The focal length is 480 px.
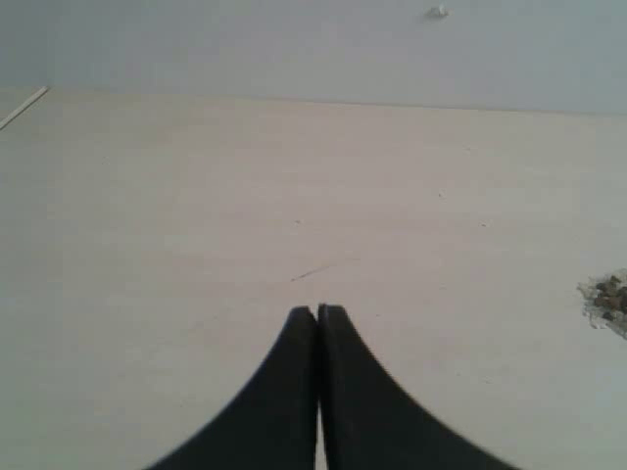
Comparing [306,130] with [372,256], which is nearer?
[372,256]

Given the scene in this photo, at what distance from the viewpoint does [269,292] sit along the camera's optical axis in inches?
14.38

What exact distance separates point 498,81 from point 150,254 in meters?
0.513

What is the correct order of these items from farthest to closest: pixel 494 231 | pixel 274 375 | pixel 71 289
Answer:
pixel 494 231 > pixel 71 289 > pixel 274 375

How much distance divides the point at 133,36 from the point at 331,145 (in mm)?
301

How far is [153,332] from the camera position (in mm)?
331

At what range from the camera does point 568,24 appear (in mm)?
609

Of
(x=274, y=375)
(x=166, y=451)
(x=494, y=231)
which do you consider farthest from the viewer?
(x=494, y=231)

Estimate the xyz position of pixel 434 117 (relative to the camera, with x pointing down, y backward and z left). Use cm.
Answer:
(-12.4, -62.9, -16.0)

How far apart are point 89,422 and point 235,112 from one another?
1.417 feet

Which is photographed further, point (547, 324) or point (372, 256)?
point (372, 256)

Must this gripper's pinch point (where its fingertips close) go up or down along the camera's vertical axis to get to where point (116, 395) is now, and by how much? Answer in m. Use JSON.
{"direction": "down", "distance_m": 0.077}

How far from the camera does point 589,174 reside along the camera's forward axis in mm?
522

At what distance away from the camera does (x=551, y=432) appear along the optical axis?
283mm

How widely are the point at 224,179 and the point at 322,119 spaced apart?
0.599 feet

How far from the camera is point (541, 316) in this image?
13.97 inches

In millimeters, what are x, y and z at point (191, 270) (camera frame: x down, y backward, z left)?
(45, -382, 95)

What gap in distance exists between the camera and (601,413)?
0.294 m

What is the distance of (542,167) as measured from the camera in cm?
53.0

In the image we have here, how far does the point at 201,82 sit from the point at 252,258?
0.362m

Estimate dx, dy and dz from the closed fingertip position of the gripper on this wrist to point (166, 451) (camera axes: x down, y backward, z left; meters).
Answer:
(0.098, -0.146, 0.081)

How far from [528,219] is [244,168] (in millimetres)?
285

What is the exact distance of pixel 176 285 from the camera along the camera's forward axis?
0.368m

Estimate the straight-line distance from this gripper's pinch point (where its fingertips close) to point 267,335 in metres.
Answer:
0.222

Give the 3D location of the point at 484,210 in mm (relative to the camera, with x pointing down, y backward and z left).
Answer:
(-3, -463, -165)

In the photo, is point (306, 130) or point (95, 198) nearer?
point (95, 198)

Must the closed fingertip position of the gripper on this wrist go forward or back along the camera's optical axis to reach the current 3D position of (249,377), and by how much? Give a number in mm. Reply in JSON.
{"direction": "forward", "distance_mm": 185}
